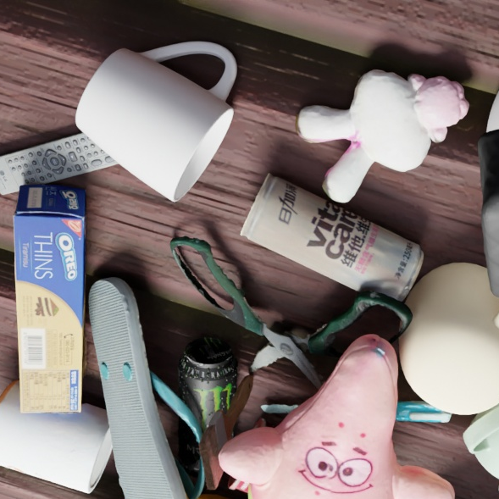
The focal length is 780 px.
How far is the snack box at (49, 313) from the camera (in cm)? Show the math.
Opposite edges: (49, 185), (49, 413)
Actual size ≈ 19.8 cm
Size in the image = 413 - 185 = 228 px
Distance from the camera = focal length * actual size / size in the image = 780 * 19.8 / 228 = 67.7 cm
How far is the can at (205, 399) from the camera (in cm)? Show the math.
Opposite edges: (194, 338), (194, 475)
Actual size ≈ 12.6 cm
Size in the image = 475 - 338 = 137 px
Distance from the camera = focal length * actual size / size in the image = 780 * 12.6 / 137 = 71.7 cm
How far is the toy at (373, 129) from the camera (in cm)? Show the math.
Opposite edges: (323, 179), (469, 106)
Actual size ≈ 11.7 cm
Size in the image = sqrt((469 - 323)^2 + (179 - 106)^2) = 163 px
Distance from the camera = focal length * actual size / size in the image = 780 * 11.7 / 163 = 56.0 cm
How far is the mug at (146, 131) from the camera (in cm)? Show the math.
Opposite edges: (220, 45), (129, 173)
Actual size ≈ 11.4 cm
Size in the image = sqrt((220 - 129)^2 + (173 - 45)^2) = 157 px
Distance from the camera = focal length * actual size / size in the image = 780 * 11.4 / 157 = 56.6 cm
